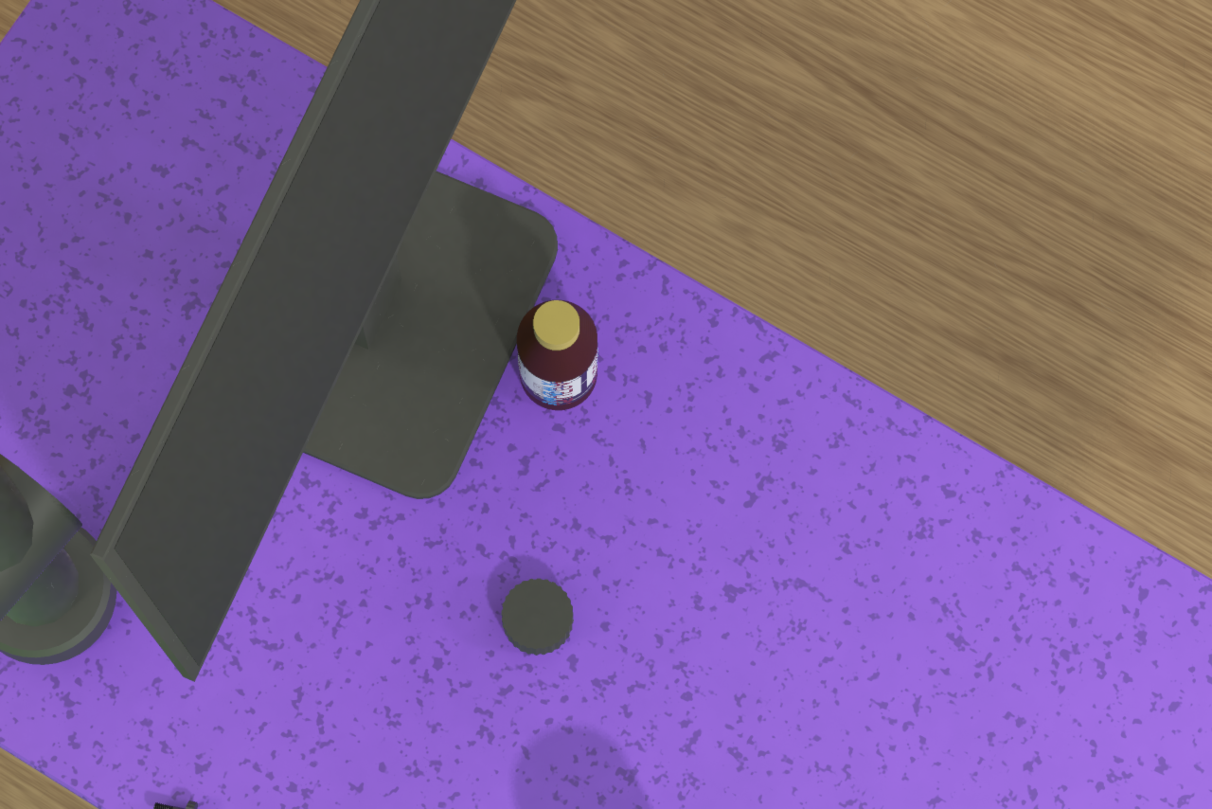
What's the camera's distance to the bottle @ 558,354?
About 1.95 m
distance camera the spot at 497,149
About 3.04 m
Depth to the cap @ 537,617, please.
About 1.99 m
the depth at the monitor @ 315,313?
About 1.78 m
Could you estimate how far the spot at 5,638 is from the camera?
About 1.97 m
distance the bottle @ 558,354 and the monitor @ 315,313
About 0.22 m
